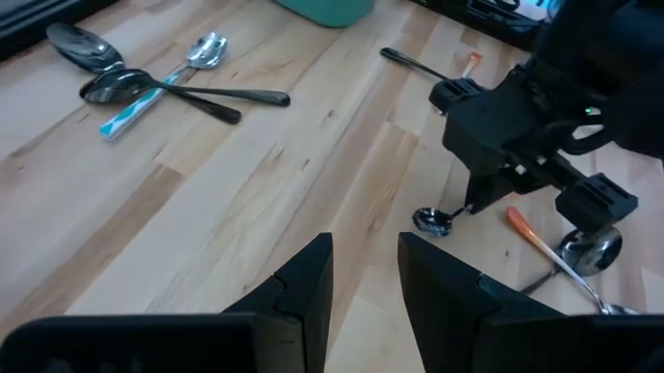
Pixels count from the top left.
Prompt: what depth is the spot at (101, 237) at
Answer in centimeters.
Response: 25.7 cm from the camera.

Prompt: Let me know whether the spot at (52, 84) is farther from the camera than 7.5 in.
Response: yep

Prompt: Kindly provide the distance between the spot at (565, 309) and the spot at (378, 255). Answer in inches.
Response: That's roughly 7.1 in.

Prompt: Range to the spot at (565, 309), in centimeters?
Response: Roughly 30.3 cm from the viewpoint.

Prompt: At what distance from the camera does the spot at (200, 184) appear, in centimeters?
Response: It's roughly 29.9 cm from the lens.

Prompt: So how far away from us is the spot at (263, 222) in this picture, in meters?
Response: Around 0.291 m.

